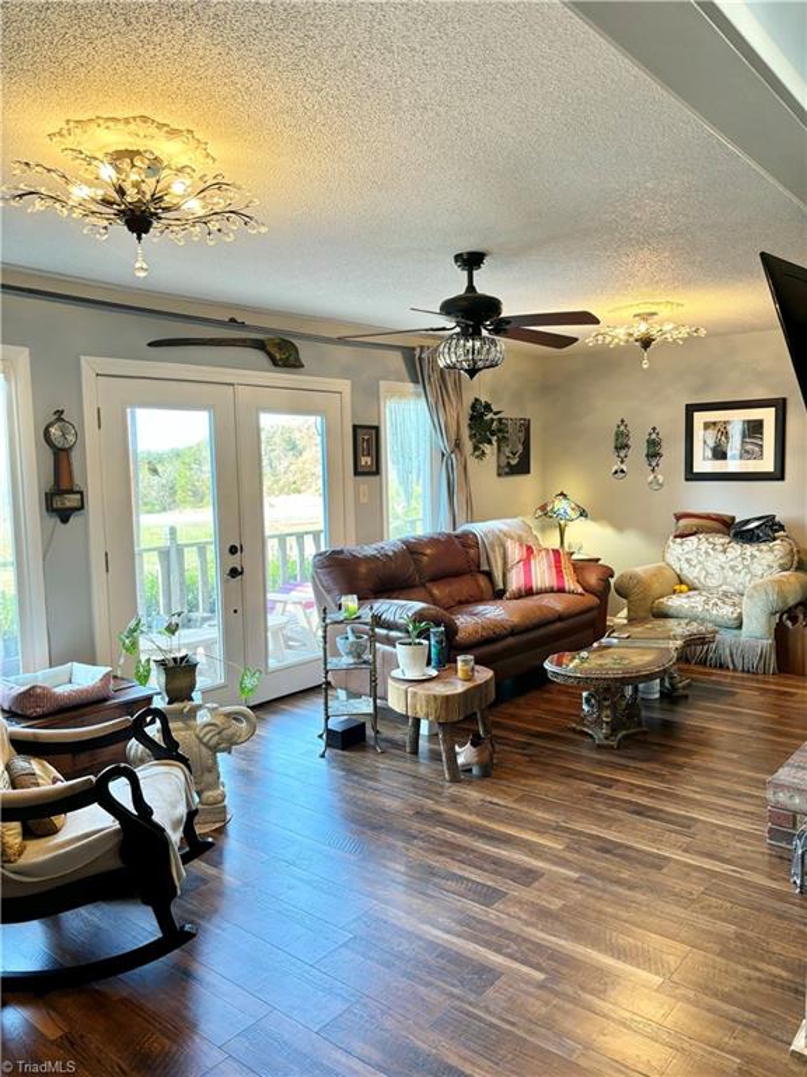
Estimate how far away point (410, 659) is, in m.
3.984
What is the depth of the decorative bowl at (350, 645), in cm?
437.5
